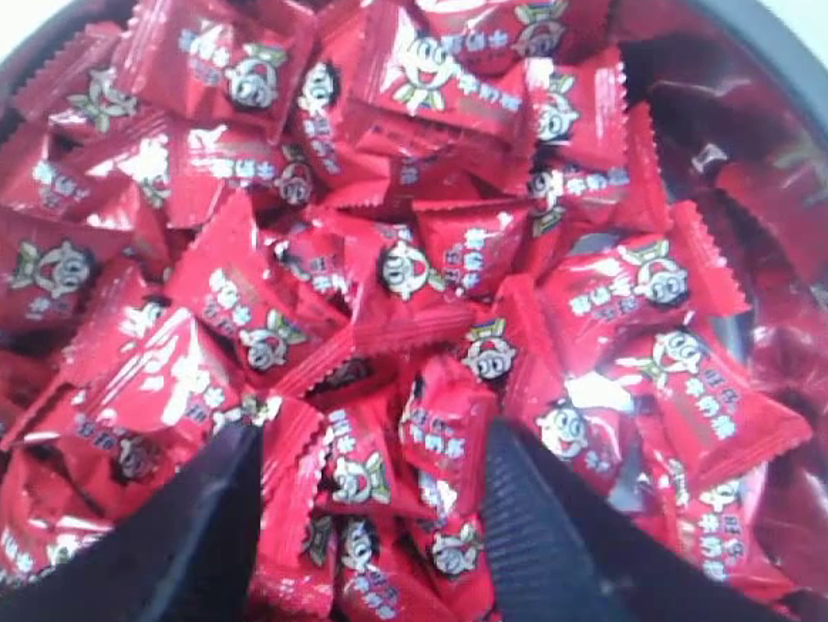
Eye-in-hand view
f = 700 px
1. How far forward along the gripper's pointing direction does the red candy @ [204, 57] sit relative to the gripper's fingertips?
Approximately 0.060 meters
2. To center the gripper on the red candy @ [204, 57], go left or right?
Left
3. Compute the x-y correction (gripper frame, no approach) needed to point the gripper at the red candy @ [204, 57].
Left: 0.036 meters and up: 0.064 meters
